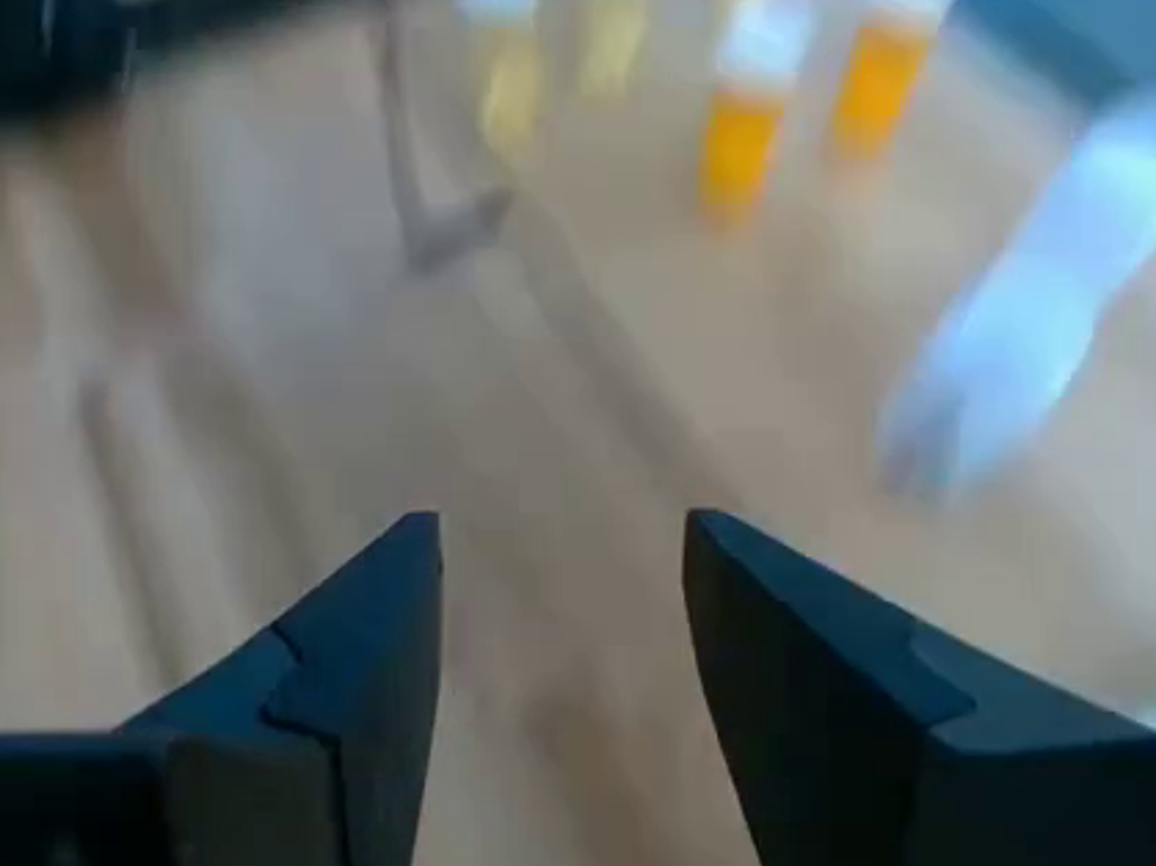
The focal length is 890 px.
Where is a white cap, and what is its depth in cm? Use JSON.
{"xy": [765, 42], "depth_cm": 26.5}
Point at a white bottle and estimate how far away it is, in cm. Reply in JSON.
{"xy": [980, 390], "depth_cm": 22.3}
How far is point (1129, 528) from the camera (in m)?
0.246
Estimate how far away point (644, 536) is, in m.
0.409
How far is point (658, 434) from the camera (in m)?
0.435
